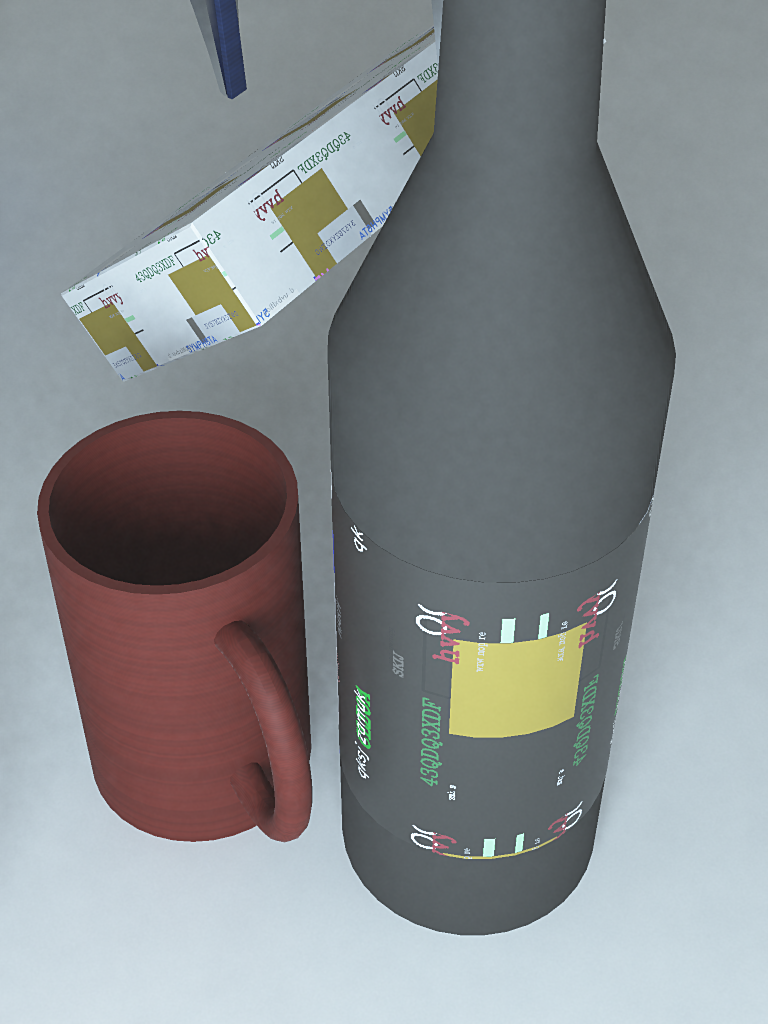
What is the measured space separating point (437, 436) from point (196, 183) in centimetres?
42.8

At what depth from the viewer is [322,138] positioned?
0.49 m

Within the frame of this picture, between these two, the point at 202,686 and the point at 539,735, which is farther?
the point at 202,686

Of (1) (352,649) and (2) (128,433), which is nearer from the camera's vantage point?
(1) (352,649)

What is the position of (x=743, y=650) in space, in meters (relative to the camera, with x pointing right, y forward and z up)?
(0.119, 0.530, -0.046)

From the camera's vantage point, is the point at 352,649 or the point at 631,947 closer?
the point at 352,649

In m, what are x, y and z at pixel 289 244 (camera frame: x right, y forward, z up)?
(-0.028, 0.480, 0.080)

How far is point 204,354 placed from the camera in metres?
0.64

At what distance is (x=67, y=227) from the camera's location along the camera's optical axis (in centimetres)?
69.6

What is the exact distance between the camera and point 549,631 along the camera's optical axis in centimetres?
36.4

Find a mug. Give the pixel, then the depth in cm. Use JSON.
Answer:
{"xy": [189, 636], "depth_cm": 41.1}

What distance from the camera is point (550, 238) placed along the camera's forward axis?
30.7 centimetres

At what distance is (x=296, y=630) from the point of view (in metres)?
0.45

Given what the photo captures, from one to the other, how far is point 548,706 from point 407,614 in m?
0.05

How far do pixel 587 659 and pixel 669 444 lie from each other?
0.774 ft

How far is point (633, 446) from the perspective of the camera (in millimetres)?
335

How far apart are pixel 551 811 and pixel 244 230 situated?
18.9 cm

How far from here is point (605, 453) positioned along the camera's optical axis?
32.9cm
